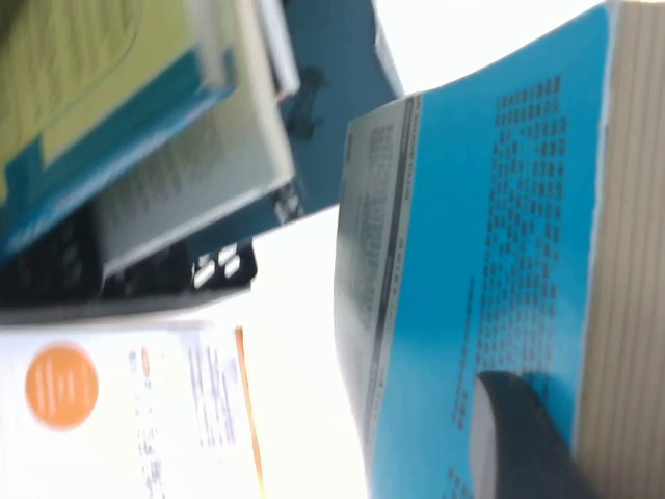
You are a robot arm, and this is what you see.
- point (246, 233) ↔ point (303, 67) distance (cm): 13
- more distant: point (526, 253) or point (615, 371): point (526, 253)
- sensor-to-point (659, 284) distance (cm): 9
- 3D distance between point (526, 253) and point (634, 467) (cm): 4
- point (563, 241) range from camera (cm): 10
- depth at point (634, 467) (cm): 9
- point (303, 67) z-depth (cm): 46
